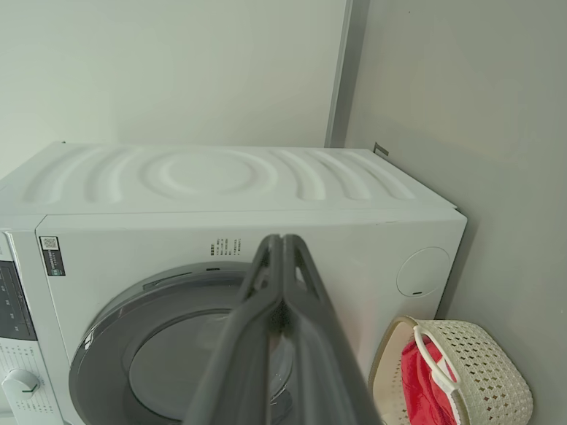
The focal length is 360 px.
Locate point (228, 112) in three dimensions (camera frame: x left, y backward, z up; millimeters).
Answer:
(176, -1131, 309)

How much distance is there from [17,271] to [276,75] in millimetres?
888

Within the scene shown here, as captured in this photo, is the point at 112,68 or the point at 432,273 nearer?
the point at 432,273

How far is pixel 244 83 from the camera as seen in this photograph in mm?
1111

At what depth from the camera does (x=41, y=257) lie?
49.4 cm

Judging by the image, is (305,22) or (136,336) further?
(305,22)

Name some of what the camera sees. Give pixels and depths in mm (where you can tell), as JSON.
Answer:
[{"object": "cream basket", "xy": [496, 388]}, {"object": "red clothes", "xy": [423, 404], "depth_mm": 573}, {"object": "white washing machine", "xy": [211, 184]}]

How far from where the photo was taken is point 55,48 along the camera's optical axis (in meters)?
0.959

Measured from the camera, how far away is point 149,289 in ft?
1.752

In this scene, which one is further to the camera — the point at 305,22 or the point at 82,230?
the point at 305,22

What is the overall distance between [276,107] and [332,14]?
308 millimetres

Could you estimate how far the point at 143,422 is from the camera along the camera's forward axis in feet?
2.073

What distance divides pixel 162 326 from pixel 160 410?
222 millimetres

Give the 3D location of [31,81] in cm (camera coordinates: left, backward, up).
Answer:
(69.6, -97.0, 36.4)

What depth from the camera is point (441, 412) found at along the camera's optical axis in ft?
1.754

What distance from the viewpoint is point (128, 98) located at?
3.453ft

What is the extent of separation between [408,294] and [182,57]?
2.901ft

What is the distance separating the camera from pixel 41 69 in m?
0.967
